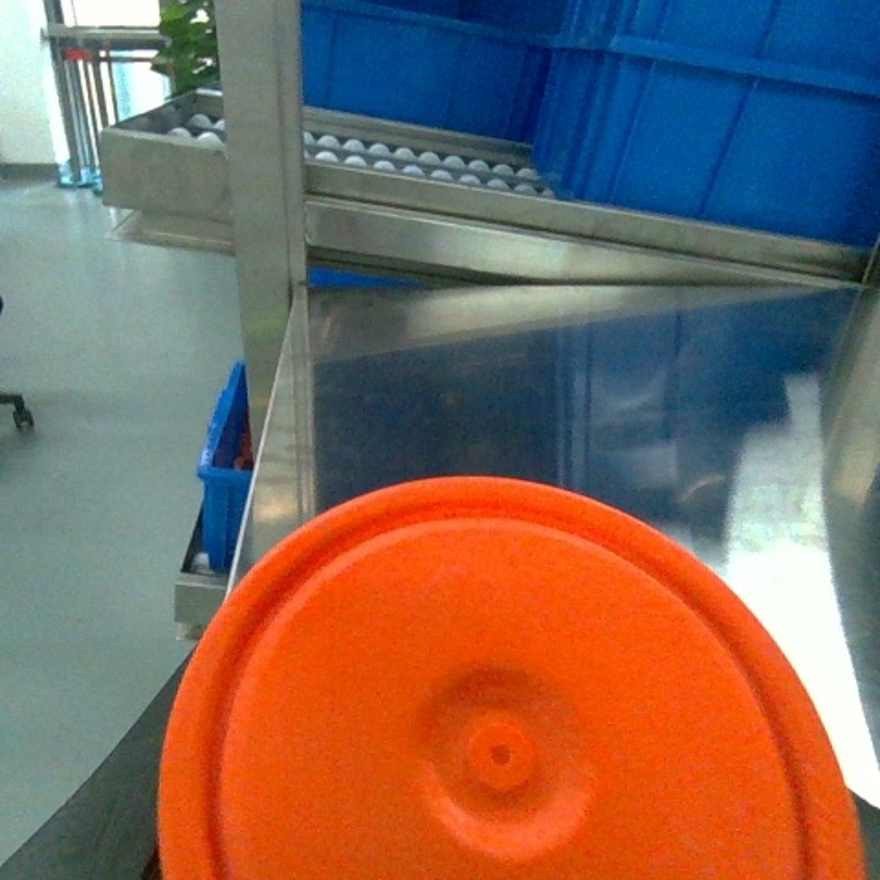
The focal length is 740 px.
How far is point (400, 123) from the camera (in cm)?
110.6
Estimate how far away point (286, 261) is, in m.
0.690
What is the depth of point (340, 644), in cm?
6.6
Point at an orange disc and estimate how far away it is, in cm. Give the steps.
Position in the image: (475, 679)
Edges: (184, 679), (796, 679)
Apparent span = 796 - 184 = 612 px
Physical span ≈ 5.4 cm
Distance = focal length × physical span / apparent span = 740 × 5.4 / 612 = 6.5 cm
